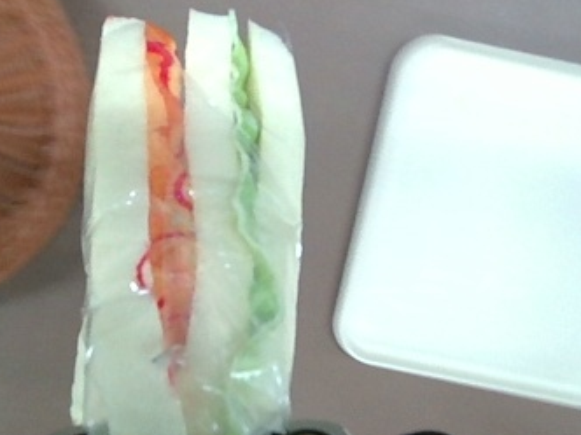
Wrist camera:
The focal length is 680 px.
**what depth is the spot at (172, 287) at**
approximately 122mm

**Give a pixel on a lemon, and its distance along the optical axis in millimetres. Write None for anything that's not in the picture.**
None

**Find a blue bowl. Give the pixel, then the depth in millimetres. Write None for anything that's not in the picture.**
None

